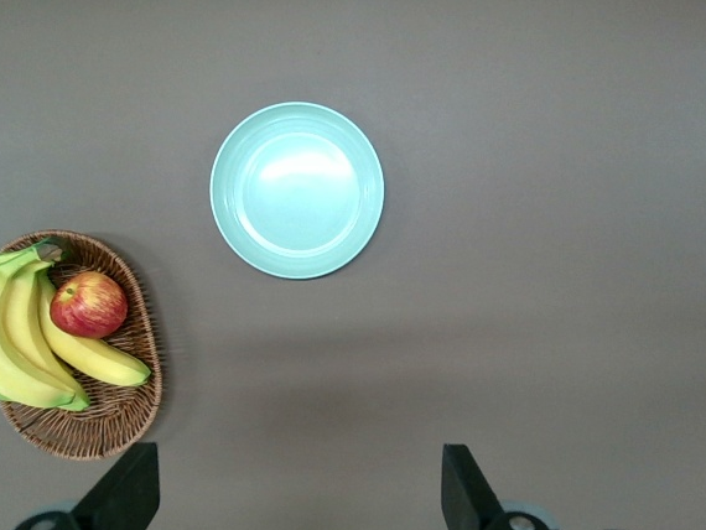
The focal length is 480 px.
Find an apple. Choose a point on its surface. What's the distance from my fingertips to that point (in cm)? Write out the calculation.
Where the fingertips would meet: at (302, 454), depth ≈ 16.4 cm
Apple: at (89, 304), depth ≈ 51.2 cm
Forward = object depth - fingertip depth = 51.2 - 16.4 = 34.8 cm
Right of the fingertips ≈ -24.9 cm
Down from the fingertips ≈ -2.9 cm
Total distance = √(forward² + right² + down²) = √(34.8² + (-24.9)² + (-2.9)²) = 42.9 cm
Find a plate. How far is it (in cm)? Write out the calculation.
Position in the image: (296, 181)
Edge pixels: (297, 102), (297, 278)
Size in the image = 278 - 102 = 176 px
Actual size ≈ 19.8 cm
Depth = focal length · actual size / size in the image = 480 · 19.8 / 176 = 54.0 cm
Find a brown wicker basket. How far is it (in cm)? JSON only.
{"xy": [95, 434], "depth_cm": 58.7}
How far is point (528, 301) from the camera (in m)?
0.57
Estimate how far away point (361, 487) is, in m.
0.60
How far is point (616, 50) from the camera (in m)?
0.54
